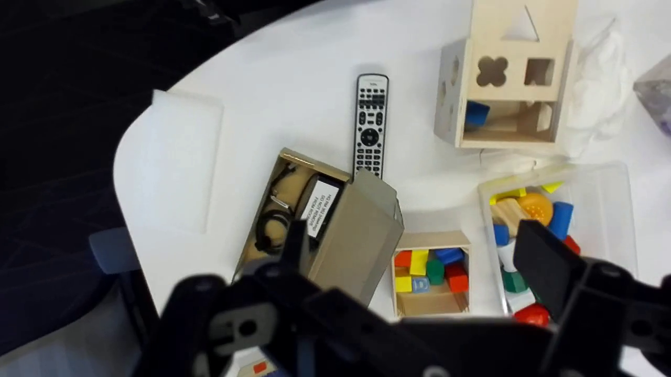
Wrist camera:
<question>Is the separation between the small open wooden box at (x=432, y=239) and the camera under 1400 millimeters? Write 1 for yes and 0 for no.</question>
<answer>1</answer>
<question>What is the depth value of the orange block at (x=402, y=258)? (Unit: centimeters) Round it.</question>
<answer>65 centimeters</answer>
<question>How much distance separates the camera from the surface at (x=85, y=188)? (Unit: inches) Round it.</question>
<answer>61 inches</answer>
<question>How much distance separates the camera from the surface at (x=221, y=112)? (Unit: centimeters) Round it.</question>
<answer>65 centimeters</answer>
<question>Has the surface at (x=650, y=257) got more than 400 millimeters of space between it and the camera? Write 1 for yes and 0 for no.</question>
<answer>1</answer>
